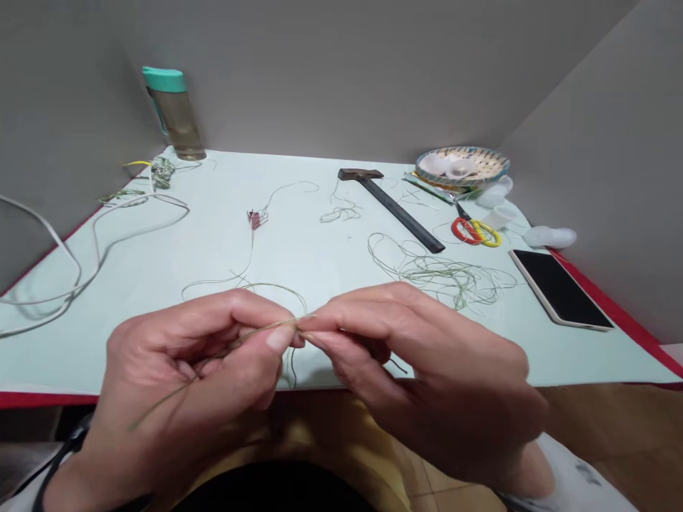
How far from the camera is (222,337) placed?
0.10 meters

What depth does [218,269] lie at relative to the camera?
0.906 feet

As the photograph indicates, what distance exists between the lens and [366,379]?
92 mm

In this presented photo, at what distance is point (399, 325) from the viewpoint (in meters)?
0.08

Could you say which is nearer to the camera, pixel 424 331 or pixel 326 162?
pixel 424 331

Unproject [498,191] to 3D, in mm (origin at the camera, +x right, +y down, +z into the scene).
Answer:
(328, -182, 529)

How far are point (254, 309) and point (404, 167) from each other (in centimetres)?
65.0

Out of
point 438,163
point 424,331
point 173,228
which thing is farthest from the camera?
point 438,163

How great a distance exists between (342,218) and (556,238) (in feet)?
1.23

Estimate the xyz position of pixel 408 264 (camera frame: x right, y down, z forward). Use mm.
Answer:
(99, 18, 360)

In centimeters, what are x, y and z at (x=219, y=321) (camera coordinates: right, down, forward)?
(-4.9, 3.5, 8.4)

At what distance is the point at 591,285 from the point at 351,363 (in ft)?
1.75

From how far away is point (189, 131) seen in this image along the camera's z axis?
1.355 ft

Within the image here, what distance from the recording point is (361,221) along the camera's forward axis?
41.3 centimetres

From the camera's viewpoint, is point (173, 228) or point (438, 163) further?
point (438, 163)

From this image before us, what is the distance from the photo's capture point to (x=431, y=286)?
0.34 metres

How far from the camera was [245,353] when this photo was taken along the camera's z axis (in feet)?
0.26

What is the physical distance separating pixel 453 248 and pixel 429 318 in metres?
0.36

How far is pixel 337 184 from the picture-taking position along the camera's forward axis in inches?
19.45

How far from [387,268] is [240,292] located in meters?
0.27

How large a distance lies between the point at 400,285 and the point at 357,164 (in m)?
0.57

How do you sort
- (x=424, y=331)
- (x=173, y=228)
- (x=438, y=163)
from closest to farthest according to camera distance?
(x=424, y=331), (x=173, y=228), (x=438, y=163)
